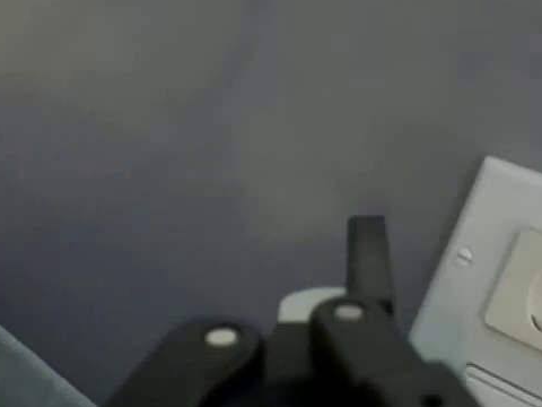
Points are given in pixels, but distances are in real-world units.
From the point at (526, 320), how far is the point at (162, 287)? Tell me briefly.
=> Approximately 14.4 centimeters.
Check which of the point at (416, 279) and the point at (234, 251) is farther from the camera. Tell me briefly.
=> The point at (234, 251) is further.
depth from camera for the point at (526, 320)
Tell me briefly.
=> Looks like 24.0 centimeters.
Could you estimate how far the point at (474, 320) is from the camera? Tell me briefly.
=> Estimated at 25.1 centimeters.
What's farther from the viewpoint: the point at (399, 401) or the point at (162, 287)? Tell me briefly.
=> The point at (162, 287) is farther.
